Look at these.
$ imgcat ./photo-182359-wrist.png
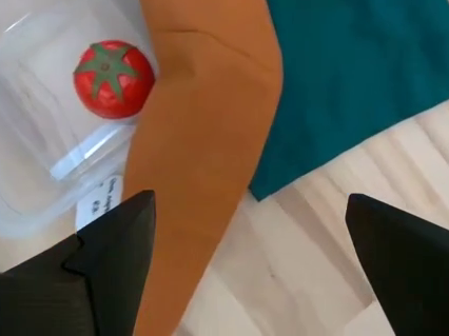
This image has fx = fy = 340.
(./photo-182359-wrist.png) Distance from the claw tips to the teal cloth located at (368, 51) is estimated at 23.0 cm.
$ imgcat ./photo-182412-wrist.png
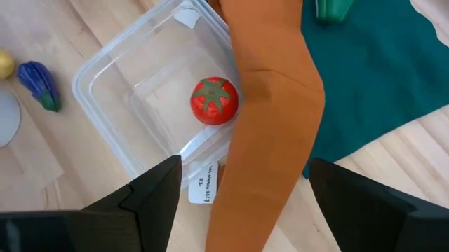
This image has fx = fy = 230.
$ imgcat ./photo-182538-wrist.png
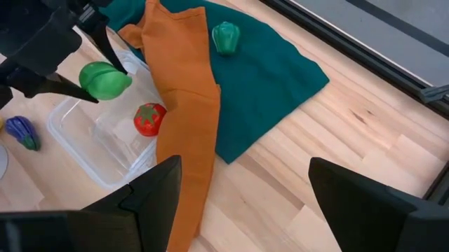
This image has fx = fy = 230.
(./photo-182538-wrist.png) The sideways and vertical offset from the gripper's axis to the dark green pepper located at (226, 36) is 0.4 cm to the left and 6.6 cm up.
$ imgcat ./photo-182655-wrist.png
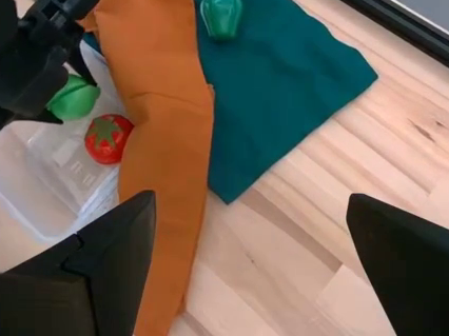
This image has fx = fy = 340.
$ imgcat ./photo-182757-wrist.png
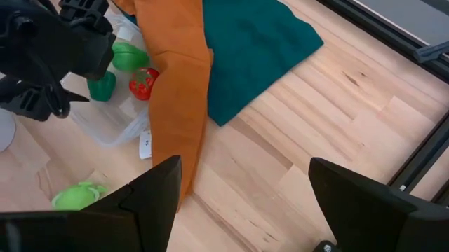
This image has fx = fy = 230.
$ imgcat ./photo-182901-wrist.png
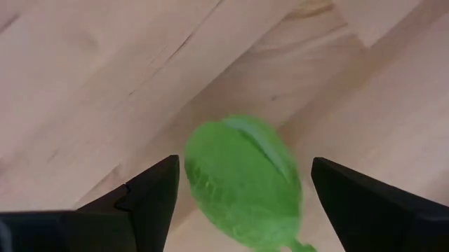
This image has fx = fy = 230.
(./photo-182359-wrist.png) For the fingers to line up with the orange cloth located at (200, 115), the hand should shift 2.0 cm to the left.
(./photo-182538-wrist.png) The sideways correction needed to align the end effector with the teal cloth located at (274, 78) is 7.9 cm to the right.
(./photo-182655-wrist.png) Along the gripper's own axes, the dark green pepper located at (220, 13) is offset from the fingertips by 0.7 cm to the left, 6.5 cm up and 32.2 cm forward.
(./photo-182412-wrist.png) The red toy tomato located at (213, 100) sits 14.3 cm from the gripper's fingertips.
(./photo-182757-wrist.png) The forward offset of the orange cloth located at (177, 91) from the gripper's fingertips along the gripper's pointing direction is 21.7 cm.
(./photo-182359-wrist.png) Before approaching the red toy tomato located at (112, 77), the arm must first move 7.9 cm to the left and 2.1 cm up.
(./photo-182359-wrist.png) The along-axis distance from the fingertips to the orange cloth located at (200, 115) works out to 9.3 cm.
